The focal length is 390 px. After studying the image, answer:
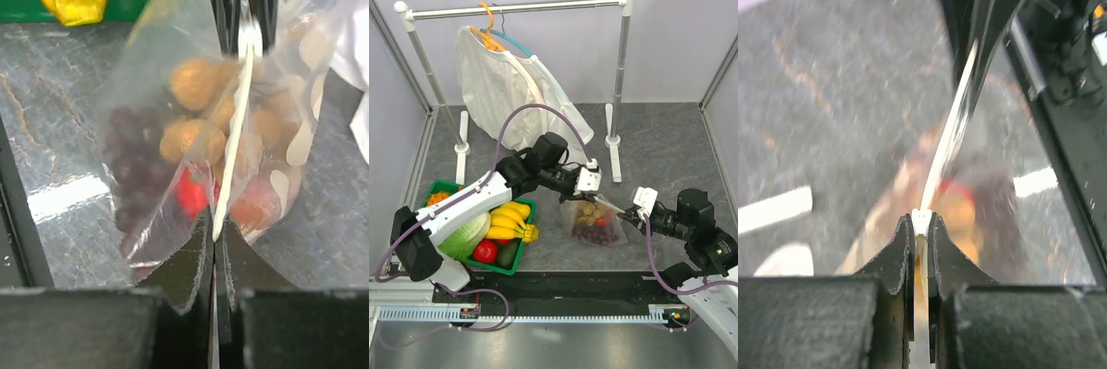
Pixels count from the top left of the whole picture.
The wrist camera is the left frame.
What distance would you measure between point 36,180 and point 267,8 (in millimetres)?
284

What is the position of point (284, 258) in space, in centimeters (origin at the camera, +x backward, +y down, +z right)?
(-36.6, 6.9, 9.4)

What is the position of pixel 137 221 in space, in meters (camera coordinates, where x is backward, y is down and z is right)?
(-0.356, 0.032, -0.042)

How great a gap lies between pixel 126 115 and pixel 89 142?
4.3 cm

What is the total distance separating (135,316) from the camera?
0.034 m

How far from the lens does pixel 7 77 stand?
38.6 cm

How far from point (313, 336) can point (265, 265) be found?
6.3cm

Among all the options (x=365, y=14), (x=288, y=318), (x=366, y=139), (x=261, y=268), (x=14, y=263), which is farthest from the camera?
(x=366, y=139)

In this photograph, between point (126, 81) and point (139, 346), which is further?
point (126, 81)

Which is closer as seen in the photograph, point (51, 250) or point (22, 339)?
point (22, 339)

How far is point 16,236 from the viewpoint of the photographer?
0.347m

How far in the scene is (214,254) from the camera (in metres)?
0.107

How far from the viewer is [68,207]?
35.8 centimetres

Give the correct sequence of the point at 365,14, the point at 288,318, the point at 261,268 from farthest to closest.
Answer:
the point at 365,14
the point at 261,268
the point at 288,318

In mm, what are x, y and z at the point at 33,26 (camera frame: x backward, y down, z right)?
(-406, -161, -153)

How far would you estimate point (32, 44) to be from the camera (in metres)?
0.399

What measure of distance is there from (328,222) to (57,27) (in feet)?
1.116

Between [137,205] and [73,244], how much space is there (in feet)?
0.205

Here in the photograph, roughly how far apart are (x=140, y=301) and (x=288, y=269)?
13.79 inches

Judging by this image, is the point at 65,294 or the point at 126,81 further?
the point at 126,81

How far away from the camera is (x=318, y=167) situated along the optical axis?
396 mm

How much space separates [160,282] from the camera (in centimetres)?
8.5

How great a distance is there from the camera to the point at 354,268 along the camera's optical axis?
0.370 m
